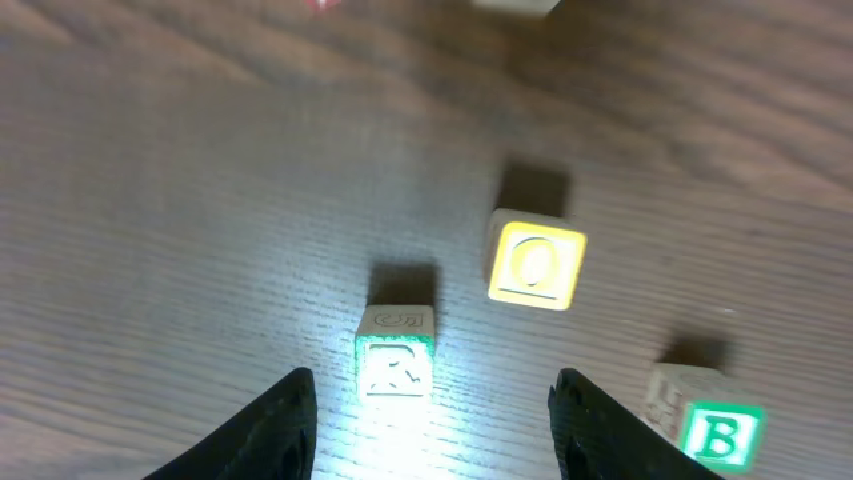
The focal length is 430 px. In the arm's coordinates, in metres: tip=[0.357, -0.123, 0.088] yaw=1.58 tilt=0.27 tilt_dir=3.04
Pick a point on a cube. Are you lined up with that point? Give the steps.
Cube: at (395, 335)
Spot straight below the gripper: (421, 276)
Offset right in the picture ≈ -0.010 m
Offset up in the picture ≈ -0.014 m
Picture right, in the arm's axes = (cos(yaw), sin(yaw)) = (cos(1.58), sin(1.58)) = (-0.009, 1.000)
Picture up, in the arm's axes = (-sin(yaw), cos(yaw)) = (-1.000, -0.009)
Move = offset right × picture right + offset up × picture up = -0.010 × (-0.009, 1.000) + (-0.014) × (-1.000, -0.009) = (0.014, -0.010) m
New position = tip + move = (0.357, -0.123) + (0.014, -0.010) = (0.371, -0.133) m
Distance to move = √(0.014² + (-0.010)²) = 0.017 m
Lined up (within 0.02 m)? 0.017 < 0.02, so yes
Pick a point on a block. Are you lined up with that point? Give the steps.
Block: at (707, 415)
Spot straight below the gripper: (421, 276)
Offset right in the picture ≈ 0.112 m
Offset up in the picture ≈ -0.047 m
Picture right, in the arm's axes = (cos(yaw), sin(yaw)) = (cos(1.58), sin(1.58)) = (-0.009, 1.000)
Picture up, in the arm's axes = (-sin(yaw), cos(yaw)) = (-1.000, -0.009)
Move = offset right × picture right + offset up × picture up = 0.112 × (-0.009, 1.000) + (-0.047) × (-1.000, -0.009) = (0.046, 0.112) m
New position = tip + move = (0.357, -0.123) + (0.046, 0.112) = (0.403, -0.011) m
Distance to move = √(0.046² + 0.112²) = 0.121 m
Lined up (within 0.02 m)? 0.121 ≥ 0.02, so no
